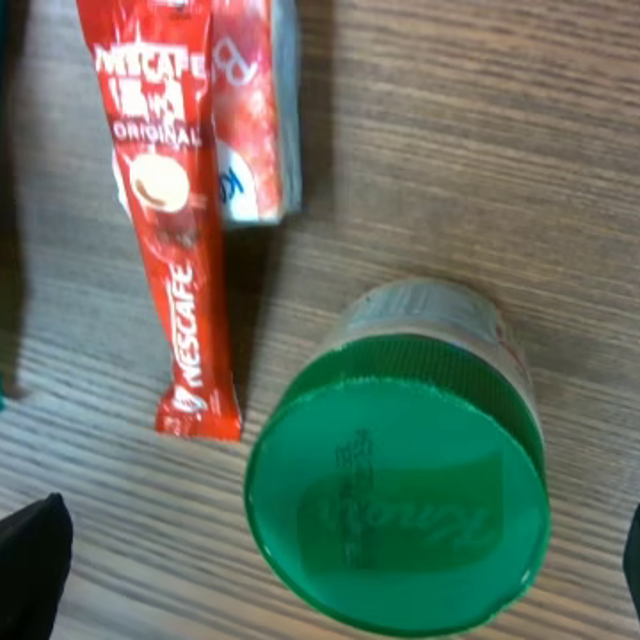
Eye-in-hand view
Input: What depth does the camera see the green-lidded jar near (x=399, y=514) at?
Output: The green-lidded jar near (x=399, y=514) sits about 4.8 inches away.
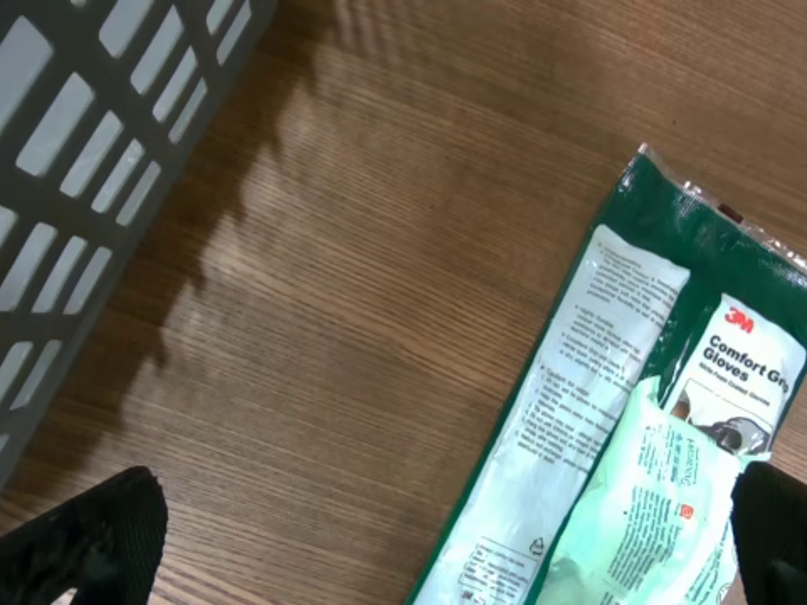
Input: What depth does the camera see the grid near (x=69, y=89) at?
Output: The grid near (x=69, y=89) sits about 5.3 inches away.
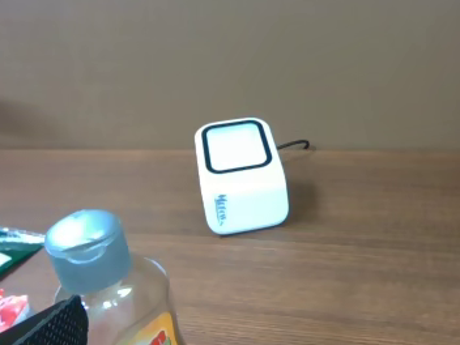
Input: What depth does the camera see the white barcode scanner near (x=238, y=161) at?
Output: The white barcode scanner near (x=238, y=161) sits about 18.2 inches away.
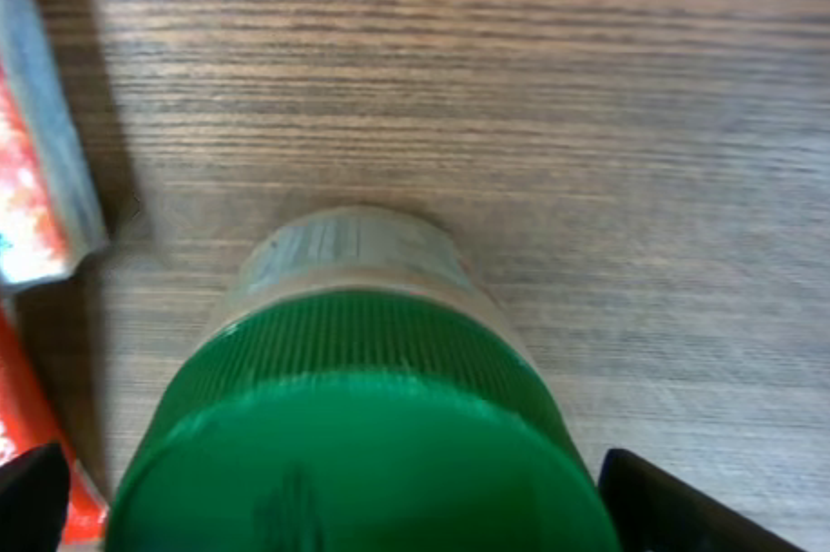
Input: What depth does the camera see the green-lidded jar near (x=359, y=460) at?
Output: The green-lidded jar near (x=359, y=460) sits about 2.7 inches away.
